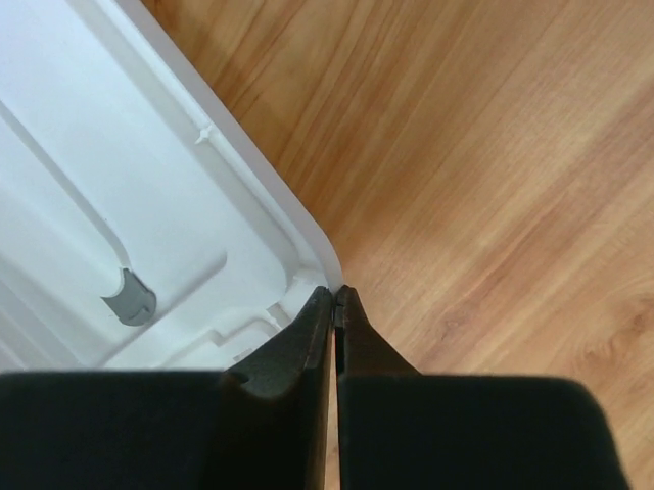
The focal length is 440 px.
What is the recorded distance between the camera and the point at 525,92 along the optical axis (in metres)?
0.147

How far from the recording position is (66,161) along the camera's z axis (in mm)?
196

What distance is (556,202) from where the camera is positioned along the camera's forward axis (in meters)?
0.156

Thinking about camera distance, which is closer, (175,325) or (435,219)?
(435,219)

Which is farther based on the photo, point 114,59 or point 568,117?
point 114,59

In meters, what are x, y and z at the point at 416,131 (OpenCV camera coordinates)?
(0.034, -0.043, 0.162)

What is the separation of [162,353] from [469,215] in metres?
0.160

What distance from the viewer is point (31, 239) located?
218mm

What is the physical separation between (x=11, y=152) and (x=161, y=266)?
83 millimetres

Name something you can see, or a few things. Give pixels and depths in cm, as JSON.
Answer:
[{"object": "grey handle", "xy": [129, 299], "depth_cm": 21.5}]

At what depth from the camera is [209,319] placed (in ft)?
0.680

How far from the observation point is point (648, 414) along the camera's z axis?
0.567ft

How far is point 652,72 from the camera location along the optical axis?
13.5 cm

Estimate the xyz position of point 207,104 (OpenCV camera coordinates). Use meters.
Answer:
(-0.045, -0.053, 0.169)

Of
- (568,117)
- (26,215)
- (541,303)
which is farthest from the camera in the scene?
(26,215)

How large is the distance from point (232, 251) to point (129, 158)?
5.7 centimetres

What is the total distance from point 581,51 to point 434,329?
0.118m

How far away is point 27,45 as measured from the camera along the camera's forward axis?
0.590 ft
